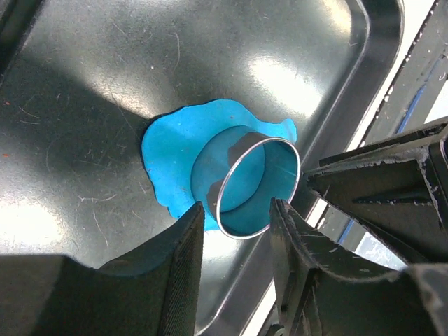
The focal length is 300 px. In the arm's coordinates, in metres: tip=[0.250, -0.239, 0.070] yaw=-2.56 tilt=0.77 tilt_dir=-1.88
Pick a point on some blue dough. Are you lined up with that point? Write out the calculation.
Blue dough: at (178, 136)
Going straight down, the gripper lands at: (209, 184)
Offset right in the picture: about -0.006 m
Offset up in the picture: about 0.023 m
Picture right, in the arm's axes = (cos(yaw), sin(yaw)) = (cos(-2.56), sin(-2.56)) = (-0.836, -0.549)
Picture up, in the arm's axes = (-sin(yaw), cos(yaw)) = (0.549, -0.836)
Move = offset right * picture right + offset up * picture up = -0.006 * (-0.836, -0.549) + 0.023 * (0.549, -0.836) = (0.018, -0.016) m
Goal = tip + move = (0.250, -0.239) + (0.018, -0.016) = (0.268, -0.255) m
Distance to move = sqrt(0.018^2 + (-0.016)^2) = 0.024 m
Lined up (within 0.02 m)? 0.024 >= 0.02, so no
